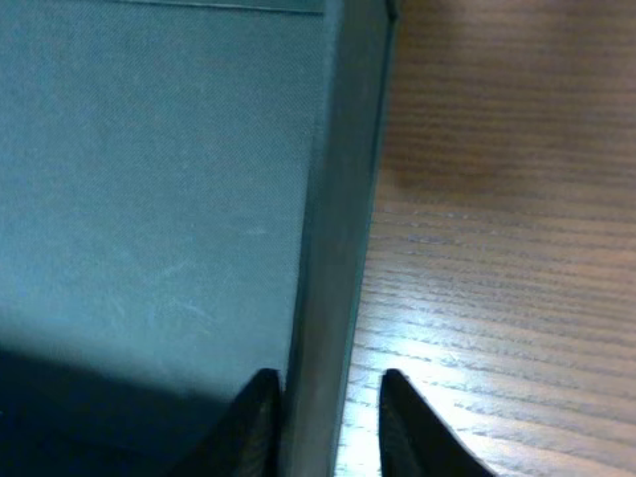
Give the depth of pixel column 380, row 123 relative to the camera.
[1] 0.139 metres
[2] 0.450 metres
[3] 0.250 metres
[4] 0.810 metres
[1] 0.139 metres
i need the depth for pixel column 600, row 322
[1] 0.063 metres
[2] 0.030 metres
[3] 0.136 metres
[3] 0.136 metres
camera to pixel column 343, row 408 distance pls
[1] 0.108 metres
[2] 0.160 metres
[3] 0.050 metres
[4] 0.074 metres
[2] 0.160 metres
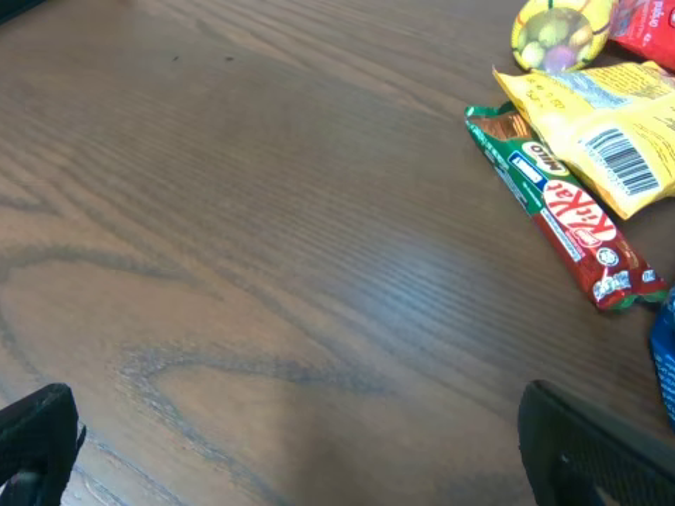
Give the depth of the KitKat at pixel column 563, row 204 relative to the camera.
[1] 0.161 metres
[2] 0.239 metres
[2] 0.239 metres
i need the depth for pixel column 28, row 130
[1] 1.224 metres
[2] 0.564 metres
[3] 0.260 metres
[3] 0.260 metres
camera to pixel column 175, row 118 distance pls
[1] 0.276 metres
[2] 0.475 metres
[3] 0.161 metres
[4] 0.093 metres
[1] 0.276 metres
